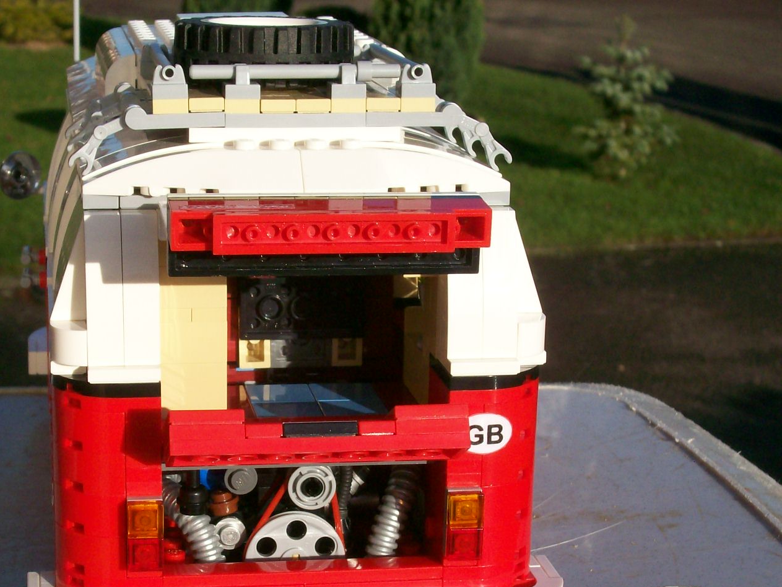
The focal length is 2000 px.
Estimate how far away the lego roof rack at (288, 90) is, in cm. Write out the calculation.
Endpoints: (74, 122), (488, 127)
Physical size: about 10.0 cm
Size in the image = sqrt((488 - 74)^2 + (127 - 122)^2) = 414 px
Distance = focal length * physical size / size in the image = 2000 * 10.0 / 414 = 48.3 cm
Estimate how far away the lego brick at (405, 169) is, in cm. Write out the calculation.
Endpoints: (301, 173), (509, 182)
Physical size: about 4.7 cm
Size in the image = sqrt((509 - 301)^2 + (182 - 173)^2) = 208 px
Distance = focal length * physical size / size in the image = 2000 * 4.7 / 208 = 45.2 cm
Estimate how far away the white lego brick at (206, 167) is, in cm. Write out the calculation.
Endpoints: (94, 171), (302, 171)
Physical size: about 4.7 cm
Size in the image = 302 - 94 = 208 px
Distance = focal length * physical size / size in the image = 2000 * 4.7 / 208 = 45.2 cm
